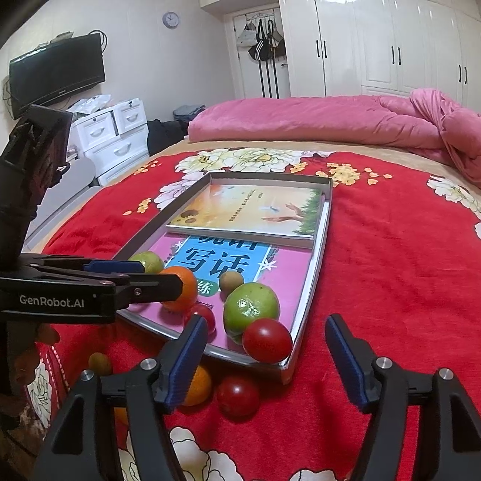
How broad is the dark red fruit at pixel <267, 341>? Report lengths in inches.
1.2 inches
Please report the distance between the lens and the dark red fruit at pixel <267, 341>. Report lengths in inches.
5.0 inches
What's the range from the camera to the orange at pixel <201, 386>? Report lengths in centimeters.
13.8 centimeters
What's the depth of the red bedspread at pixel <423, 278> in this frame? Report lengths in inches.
7.8 inches
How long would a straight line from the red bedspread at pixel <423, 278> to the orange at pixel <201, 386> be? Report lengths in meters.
0.231 meters
